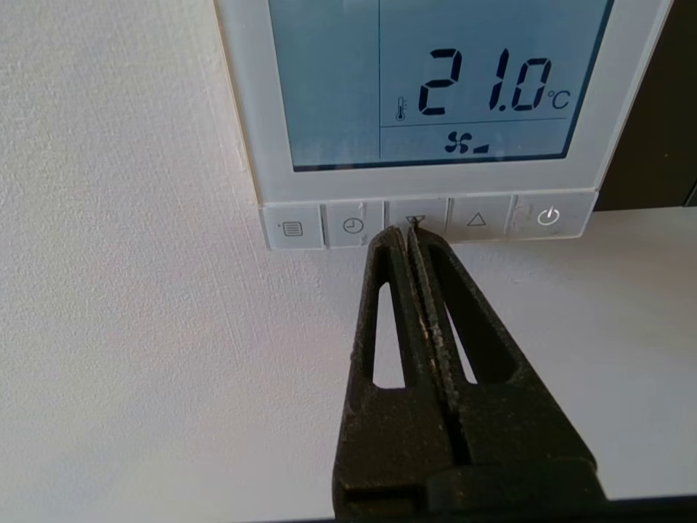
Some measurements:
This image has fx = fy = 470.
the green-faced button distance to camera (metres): not in the image
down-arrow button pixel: (415, 216)
